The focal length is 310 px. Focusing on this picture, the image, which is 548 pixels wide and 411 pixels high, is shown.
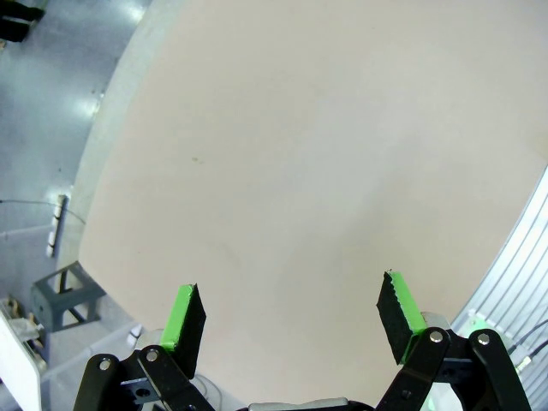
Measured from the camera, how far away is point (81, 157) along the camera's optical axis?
1683mm

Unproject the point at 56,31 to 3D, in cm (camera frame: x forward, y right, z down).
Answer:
(172.5, -172.3, -141.4)

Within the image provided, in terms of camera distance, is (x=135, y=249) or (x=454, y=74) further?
(x=135, y=249)

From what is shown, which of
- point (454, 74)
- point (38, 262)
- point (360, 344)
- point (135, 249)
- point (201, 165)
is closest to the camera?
point (454, 74)

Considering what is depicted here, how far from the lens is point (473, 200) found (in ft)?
1.115

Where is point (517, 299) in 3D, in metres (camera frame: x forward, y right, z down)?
(0.439, 0.458, 0.168)

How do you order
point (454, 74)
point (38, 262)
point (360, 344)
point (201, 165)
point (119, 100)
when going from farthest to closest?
1. point (38, 262)
2. point (119, 100)
3. point (201, 165)
4. point (360, 344)
5. point (454, 74)

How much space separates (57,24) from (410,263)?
9.164 feet

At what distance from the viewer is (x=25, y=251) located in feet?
6.752

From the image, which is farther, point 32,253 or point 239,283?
point 32,253

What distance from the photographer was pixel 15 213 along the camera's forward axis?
2.049 meters

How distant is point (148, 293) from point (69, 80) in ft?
6.442

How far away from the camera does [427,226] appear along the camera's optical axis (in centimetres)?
36.1

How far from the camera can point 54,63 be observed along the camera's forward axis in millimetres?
1740

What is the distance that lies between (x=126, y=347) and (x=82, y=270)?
588 millimetres

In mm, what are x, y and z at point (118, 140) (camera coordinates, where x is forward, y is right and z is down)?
(492, -273, -122)

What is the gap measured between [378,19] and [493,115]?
200 mm

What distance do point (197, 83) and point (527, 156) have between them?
48.5cm

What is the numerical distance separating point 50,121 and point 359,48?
2.272 meters

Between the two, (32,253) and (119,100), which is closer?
(119,100)

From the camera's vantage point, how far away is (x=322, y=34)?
37.5cm

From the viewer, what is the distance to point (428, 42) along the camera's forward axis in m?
0.334

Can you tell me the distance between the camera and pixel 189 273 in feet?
1.545
